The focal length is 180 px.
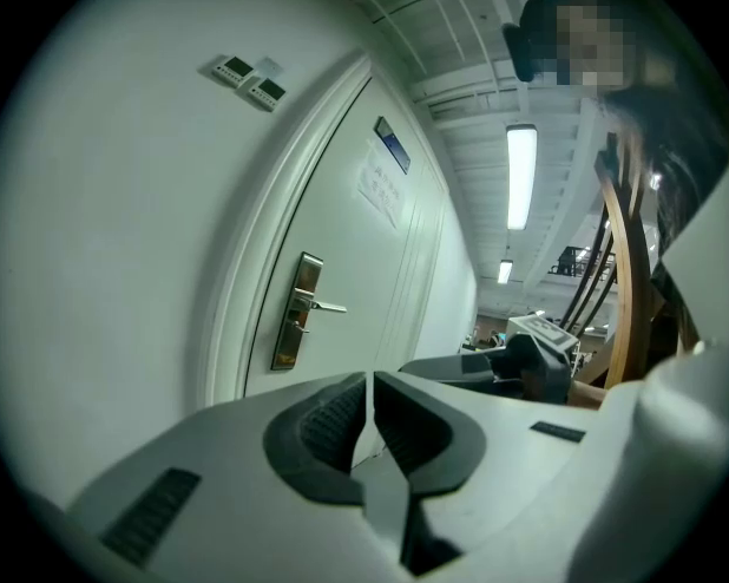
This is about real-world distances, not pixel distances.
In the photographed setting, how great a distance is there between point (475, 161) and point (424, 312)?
148.3 cm

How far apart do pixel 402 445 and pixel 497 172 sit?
2.095m

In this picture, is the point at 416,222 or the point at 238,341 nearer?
the point at 238,341

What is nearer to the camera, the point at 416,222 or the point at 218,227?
the point at 218,227

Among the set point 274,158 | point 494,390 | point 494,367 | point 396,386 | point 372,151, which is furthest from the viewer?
point 372,151

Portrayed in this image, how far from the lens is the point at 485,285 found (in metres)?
3.681

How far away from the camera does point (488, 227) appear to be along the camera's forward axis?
2115 millimetres

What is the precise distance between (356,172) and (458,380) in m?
0.659

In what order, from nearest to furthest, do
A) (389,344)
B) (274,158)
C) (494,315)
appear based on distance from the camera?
(274,158) < (389,344) < (494,315)

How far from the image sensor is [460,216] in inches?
67.17

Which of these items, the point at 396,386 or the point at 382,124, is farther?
the point at 382,124

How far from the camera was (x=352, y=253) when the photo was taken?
0.607 meters

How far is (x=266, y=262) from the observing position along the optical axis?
1.288 feet

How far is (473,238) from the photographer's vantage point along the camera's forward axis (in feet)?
8.098

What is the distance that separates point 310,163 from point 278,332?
1.552 ft

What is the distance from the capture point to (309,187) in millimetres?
438

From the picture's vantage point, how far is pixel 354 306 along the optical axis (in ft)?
2.162

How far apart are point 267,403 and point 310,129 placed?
1.929 ft

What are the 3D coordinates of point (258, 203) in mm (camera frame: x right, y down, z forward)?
(-230, -189, 330)

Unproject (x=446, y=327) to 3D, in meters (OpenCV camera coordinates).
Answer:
(0.898, 0.399, 1.831)

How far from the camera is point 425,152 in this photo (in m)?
0.896

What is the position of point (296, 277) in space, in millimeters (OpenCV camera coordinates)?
(-180, -36, 456)

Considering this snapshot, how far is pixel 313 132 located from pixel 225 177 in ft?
0.890
